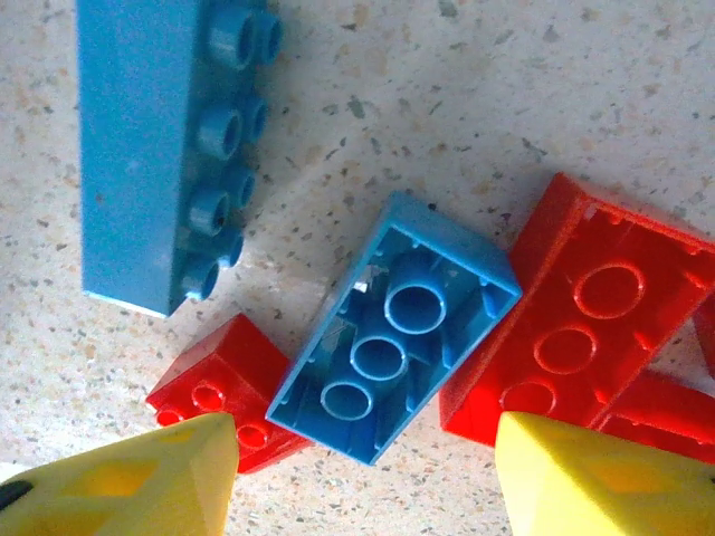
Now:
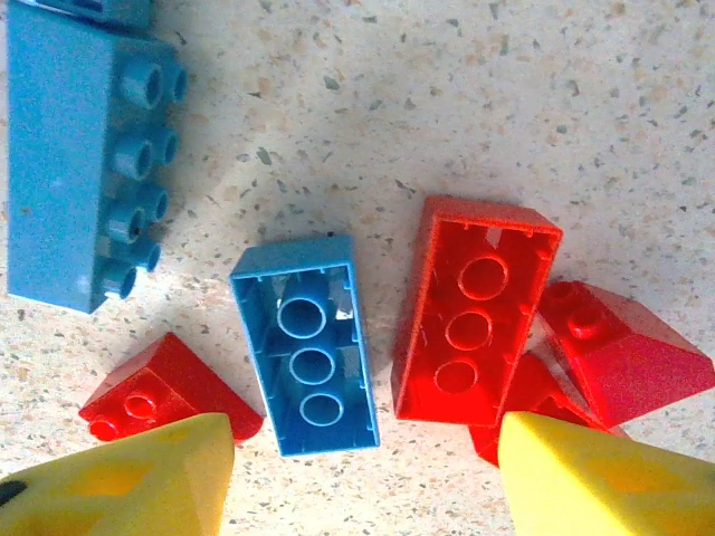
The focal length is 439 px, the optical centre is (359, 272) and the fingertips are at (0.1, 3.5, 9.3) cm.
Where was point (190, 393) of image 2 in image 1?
[263, 386]
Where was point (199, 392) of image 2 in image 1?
[272, 385]
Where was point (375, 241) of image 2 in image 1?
[488, 216]
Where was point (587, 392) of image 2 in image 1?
out of view
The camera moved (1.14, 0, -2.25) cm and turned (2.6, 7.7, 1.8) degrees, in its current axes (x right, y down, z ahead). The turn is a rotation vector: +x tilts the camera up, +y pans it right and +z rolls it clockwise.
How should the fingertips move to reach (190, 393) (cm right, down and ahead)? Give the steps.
Match in image 1: (263, 386)
Lens distortion: small
Corrected for the turn = (263, 386) rotated by (-2.6, -7.7, -1.8) degrees = (201, 417)
Parallax in y = 417 − 393 = 24 px
Pixels from centre = 417 − 272 = 145 px
Depth = (focal length × move down − pixels from centre × move ahead) ÷ parallax = (439 × 0 − 145 × (-2.25)) ÷ 24 = (0 − (-326.25)) ÷ 24 = 326.25 ÷ 24 = 13.6 cm
Right of the camera = (x − centre x) × depth ÷ focal length = (190 − 359) × 13.6 ÷ 439 = -5.2 cm
Down from the camera = (y − centre y) × depth ÷ focal length = (393 − 272) × 13.6 ÷ 439 = 3.7 cm
Offset = (right, down, depth) − fingertips = (-5.2, 3.7, 13.6) − (0.1, 3.5, 9.3) = (-5.3, 0.2, 4.3) cm
Is that point where the fingertips would close? no
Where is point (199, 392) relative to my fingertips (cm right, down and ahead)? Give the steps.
Match in image 1: (272, 385)
Lens distortion: small
Corrected for the turn = (272, 385) rotated by (-2.6, -7.7, -1.8) degrees = (211, 415)
Parallax in y = 415 − 392 = 23 px
Pixels from centre = 415 − 272 = 143 px
Depth = (focal length × move down − pixels from centre × move ahead) ÷ parallax = (439 × 0 − 143 × (-2.25)) ÷ 23 = (0 − (-321.75)) ÷ 23 = 321.75 ÷ 23 = 14.0 cm
Right of the camera = (x − centre x) × depth ÷ focal length = (199 − 359) × 14.0 ÷ 439 = -5.1 cm
Down from the camera = (y − centre y) × depth ÷ focal length = (392 − 272) × 14.0 ÷ 439 = 3.8 cm
Offset = (right, down, depth) − fingertips = (-5.1, 3.8, 14.0) − (0.1, 3.5, 9.3) = (-5.2, 0.3, 4.7) cm
Is that point where the fingertips would close? no
